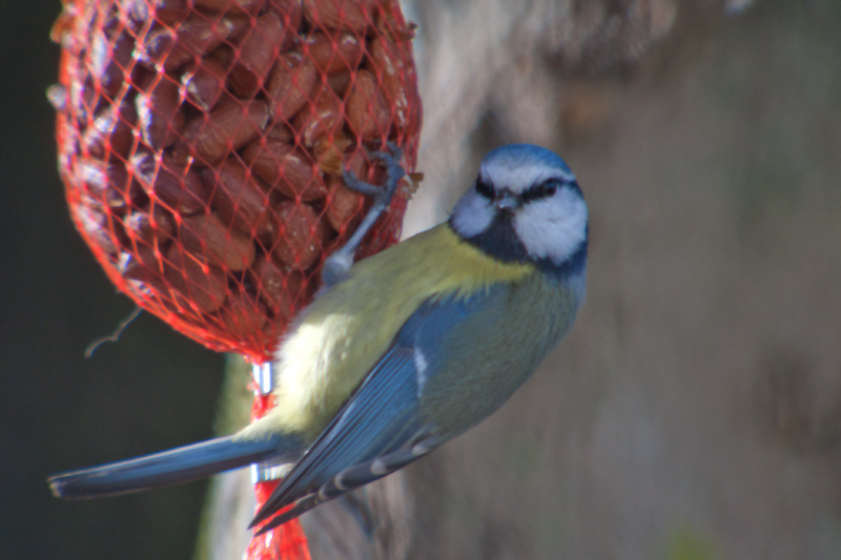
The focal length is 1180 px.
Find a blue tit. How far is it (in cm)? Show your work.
Location: (403, 341)
Endpoints: (66, 497), (583, 203)
Apparent size = √((583 - 66)² + (497 - 203)²) = 595 px
True size ≈ 11.0 cm
Depth = focal length × true size / apparent size = 1180 × 11.0 / 595 = 21.8 cm
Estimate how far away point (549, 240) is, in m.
0.225
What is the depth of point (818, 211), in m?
0.249
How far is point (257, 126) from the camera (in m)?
0.201
